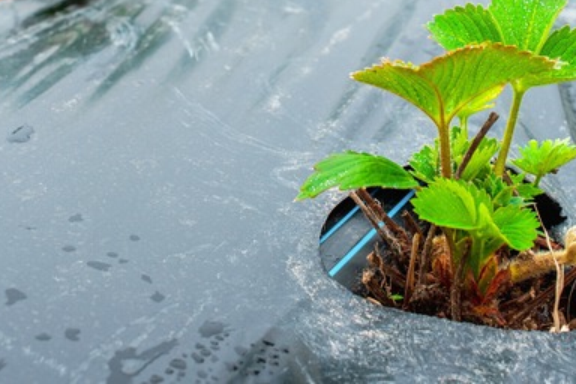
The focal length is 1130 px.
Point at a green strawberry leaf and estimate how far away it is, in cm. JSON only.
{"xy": [455, 78], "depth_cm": 40.6}
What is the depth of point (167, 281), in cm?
46.1
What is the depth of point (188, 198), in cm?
50.6
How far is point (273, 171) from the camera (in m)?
0.526
